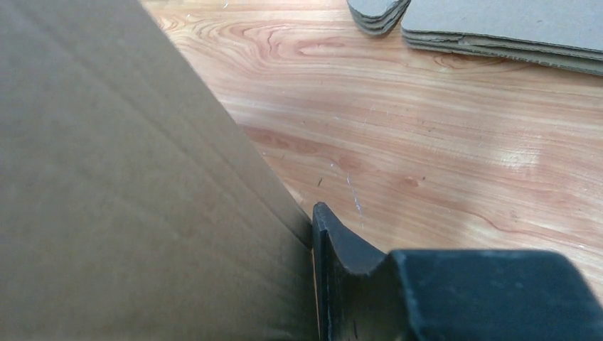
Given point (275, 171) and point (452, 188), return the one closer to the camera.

point (452, 188)

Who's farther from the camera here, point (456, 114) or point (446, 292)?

point (456, 114)

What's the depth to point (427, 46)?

about 0.222 metres

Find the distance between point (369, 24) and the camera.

about 0.241 metres

